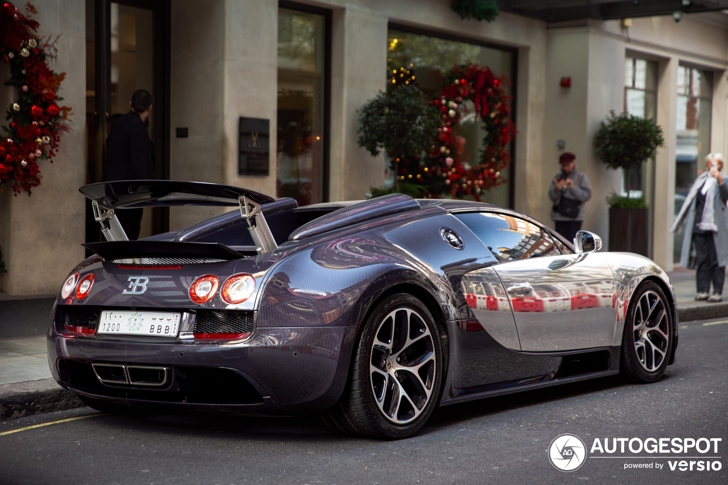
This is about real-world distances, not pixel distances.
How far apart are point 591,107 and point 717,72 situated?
5686 mm

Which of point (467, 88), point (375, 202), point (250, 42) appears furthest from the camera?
point (467, 88)

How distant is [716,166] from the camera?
10.5 meters

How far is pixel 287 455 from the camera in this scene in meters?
3.89

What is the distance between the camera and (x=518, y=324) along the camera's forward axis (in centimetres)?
475

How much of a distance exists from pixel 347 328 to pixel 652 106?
14334 mm

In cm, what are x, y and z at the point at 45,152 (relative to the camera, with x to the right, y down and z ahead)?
(-316, -90, 845)

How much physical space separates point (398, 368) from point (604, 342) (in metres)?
1.79

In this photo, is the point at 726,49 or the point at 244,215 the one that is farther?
the point at 726,49

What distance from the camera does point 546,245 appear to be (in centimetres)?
532

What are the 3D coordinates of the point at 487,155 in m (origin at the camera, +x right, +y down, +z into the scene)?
(1.93, -1.35, 13.30)

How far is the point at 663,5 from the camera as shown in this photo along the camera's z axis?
541 inches

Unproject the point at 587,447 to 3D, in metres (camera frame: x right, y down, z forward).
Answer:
(1.07, 0.98, 4.07)

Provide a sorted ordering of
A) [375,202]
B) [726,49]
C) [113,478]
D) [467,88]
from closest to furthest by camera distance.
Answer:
[113,478] → [375,202] → [467,88] → [726,49]

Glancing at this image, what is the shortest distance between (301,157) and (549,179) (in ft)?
17.2

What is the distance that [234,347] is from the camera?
375 centimetres

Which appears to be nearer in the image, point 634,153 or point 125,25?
point 125,25

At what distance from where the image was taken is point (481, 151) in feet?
44.1

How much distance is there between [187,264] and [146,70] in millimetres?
6832

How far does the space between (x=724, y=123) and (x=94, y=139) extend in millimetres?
14272

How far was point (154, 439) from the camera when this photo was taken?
4180 mm

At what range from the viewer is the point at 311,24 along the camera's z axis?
36.5ft

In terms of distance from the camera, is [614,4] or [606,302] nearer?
[606,302]
